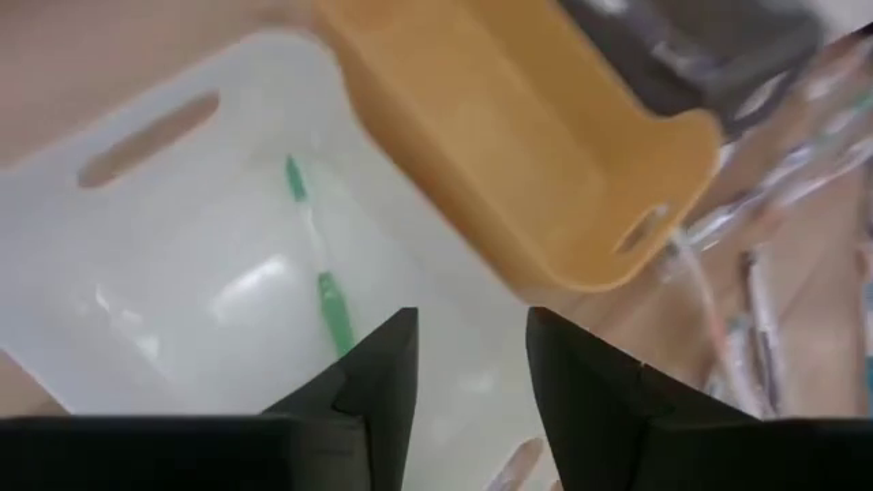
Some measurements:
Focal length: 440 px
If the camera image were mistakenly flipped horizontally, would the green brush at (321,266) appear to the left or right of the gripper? right
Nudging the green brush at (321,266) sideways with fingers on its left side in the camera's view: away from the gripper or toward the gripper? toward the gripper
